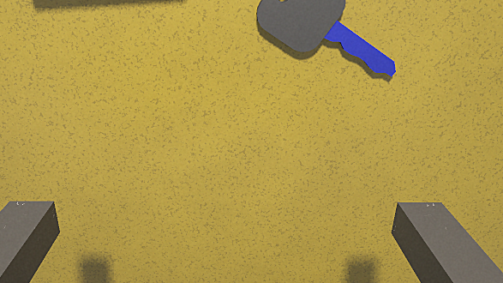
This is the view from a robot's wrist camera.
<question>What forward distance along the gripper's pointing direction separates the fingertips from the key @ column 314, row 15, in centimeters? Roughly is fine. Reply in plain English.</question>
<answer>Depth-wise, along the approach, the key @ column 314, row 15 lies in front of the fingers by 4 centimeters.</answer>
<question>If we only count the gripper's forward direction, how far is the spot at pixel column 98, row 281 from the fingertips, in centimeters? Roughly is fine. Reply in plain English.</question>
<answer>Counting only the direction the gripper points, the spot at pixel column 98, row 281 is ahead of the jaw tips by 4 centimeters.</answer>
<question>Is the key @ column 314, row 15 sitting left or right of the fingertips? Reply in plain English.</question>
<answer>Compared with the jaws, the key @ column 314, row 15 is off to the right.</answer>
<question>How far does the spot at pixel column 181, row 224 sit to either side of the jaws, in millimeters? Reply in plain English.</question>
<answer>The arm's lateral step to align the jaws with the spot at pixel column 181, row 224 is 20 millimeters left.</answer>
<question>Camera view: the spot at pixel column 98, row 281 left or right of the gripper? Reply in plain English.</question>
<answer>To center on the spot at pixel column 98, row 281, the arm must translate left.</answer>
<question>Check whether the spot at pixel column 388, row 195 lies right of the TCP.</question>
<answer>yes</answer>
